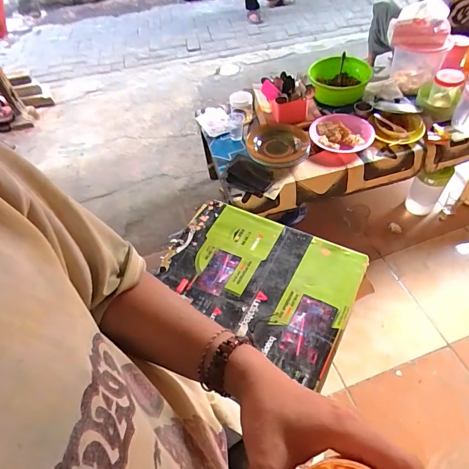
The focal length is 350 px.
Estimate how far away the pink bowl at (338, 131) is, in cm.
133.2
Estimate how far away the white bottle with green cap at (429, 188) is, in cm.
149.6
